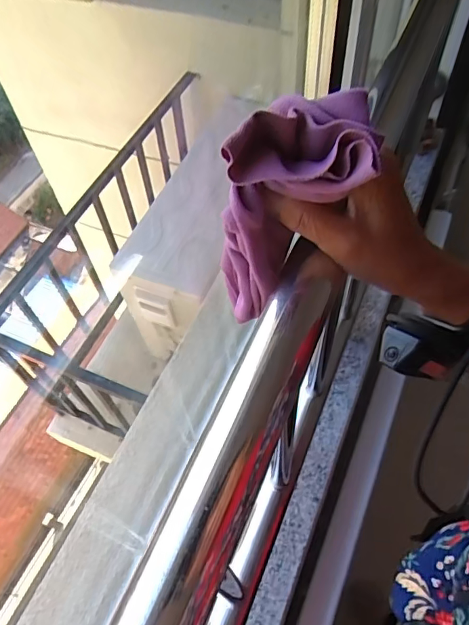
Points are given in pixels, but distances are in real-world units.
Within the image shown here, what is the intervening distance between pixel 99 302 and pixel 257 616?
3.772 feet

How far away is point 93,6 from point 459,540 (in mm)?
1846

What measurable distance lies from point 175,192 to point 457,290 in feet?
4.454

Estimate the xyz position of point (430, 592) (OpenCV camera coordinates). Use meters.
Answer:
(0.166, 0.238, 0.406)

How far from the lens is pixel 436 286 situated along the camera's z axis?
31.0 cm

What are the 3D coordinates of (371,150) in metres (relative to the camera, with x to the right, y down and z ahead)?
(0.061, -0.072, 0.216)

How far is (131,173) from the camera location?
152.2cm

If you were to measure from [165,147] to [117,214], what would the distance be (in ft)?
1.053

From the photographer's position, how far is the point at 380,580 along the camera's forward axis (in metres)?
1.148

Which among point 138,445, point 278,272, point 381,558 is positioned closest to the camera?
point 278,272

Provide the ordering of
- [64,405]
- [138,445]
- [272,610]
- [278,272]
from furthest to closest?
[64,405], [138,445], [272,610], [278,272]

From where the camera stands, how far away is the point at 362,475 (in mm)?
813

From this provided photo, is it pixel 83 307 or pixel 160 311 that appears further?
pixel 83 307

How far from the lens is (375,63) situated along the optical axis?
3.349 ft

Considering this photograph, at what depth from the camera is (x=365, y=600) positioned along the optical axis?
3.744ft

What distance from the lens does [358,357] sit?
78.7 centimetres

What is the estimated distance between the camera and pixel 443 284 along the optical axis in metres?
0.312

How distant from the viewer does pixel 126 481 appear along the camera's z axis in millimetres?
748

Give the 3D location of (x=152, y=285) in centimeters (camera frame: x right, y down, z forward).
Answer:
(-22.2, -7.3, 130.4)

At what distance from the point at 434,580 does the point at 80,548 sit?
1.663ft

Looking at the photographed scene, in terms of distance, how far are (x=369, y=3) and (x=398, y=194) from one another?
356mm

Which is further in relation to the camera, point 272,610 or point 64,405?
point 64,405
